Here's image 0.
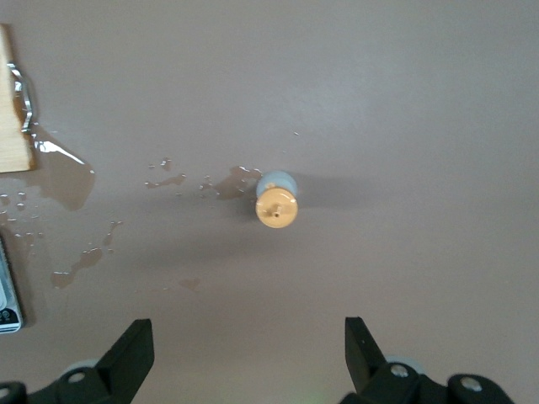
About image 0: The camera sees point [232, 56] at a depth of 54.2 cm.
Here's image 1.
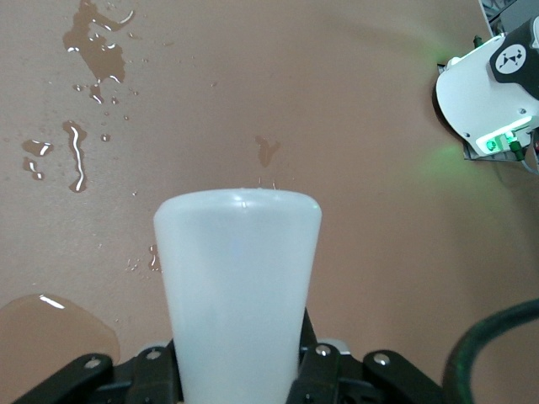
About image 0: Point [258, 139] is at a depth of 56.6 cm.
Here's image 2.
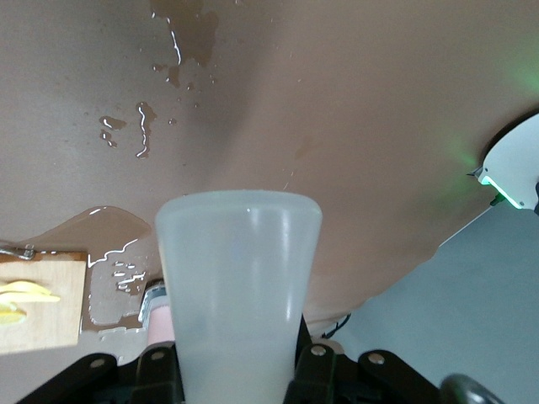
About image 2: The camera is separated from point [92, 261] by 49.1 cm.
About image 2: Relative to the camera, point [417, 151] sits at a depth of 50.1 cm.
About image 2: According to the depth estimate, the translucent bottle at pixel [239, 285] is 11.2 cm from the camera.
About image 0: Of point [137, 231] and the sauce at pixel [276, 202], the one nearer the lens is the sauce at pixel [276, 202].
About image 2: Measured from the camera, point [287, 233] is 11.6 cm away.
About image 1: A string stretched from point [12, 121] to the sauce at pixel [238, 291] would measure 31.3 cm.
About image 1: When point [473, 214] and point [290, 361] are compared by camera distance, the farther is point [473, 214].
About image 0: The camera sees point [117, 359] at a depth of 12.4 cm.
